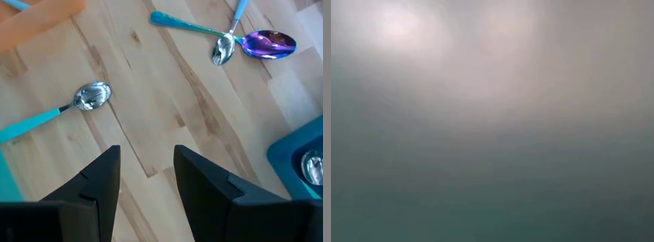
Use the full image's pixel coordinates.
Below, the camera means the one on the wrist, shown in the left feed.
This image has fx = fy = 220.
fingertip move to the silver spoon located at (318, 169) (L/R, U/D, F/B): right: 24.0 cm; down: 10.9 cm; forward: 15.6 cm
jaw tip to the teal handle located at (30, 126) distance: 28.0 cm
